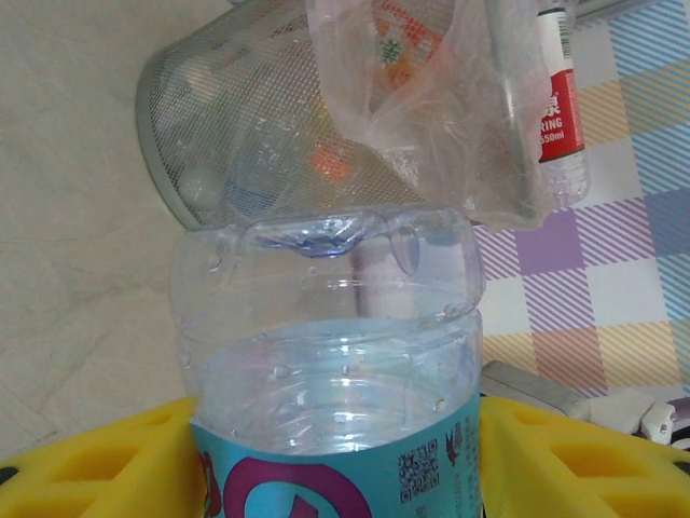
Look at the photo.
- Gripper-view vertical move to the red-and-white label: up
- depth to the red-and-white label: 0.274 m
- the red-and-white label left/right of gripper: right
